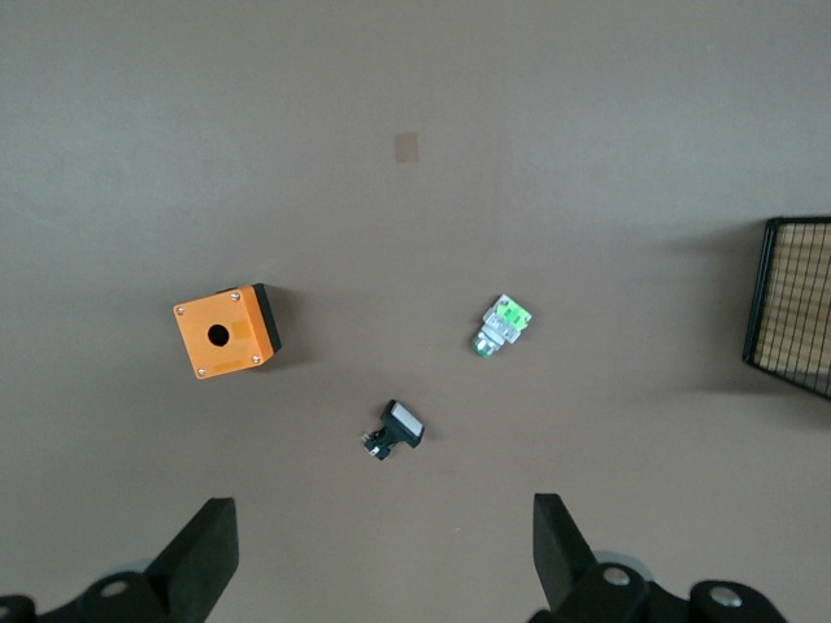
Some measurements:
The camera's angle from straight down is 10°.
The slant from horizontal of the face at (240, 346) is 1°.
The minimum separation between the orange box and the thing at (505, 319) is 203 mm.
